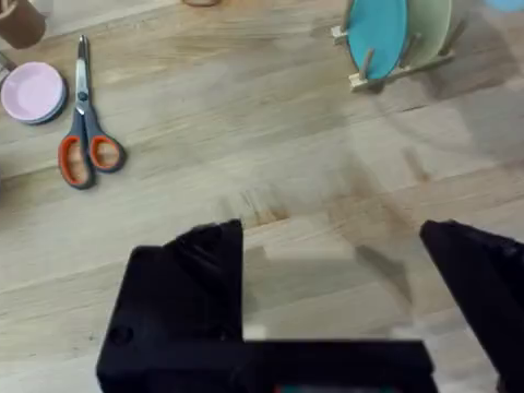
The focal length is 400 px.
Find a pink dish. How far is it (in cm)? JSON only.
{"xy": [33, 92], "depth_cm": 50.7}
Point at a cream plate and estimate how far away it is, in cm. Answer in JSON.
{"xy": [428, 27], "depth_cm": 41.1}
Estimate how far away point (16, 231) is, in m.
0.479
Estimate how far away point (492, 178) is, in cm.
44.7
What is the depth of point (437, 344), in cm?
41.4
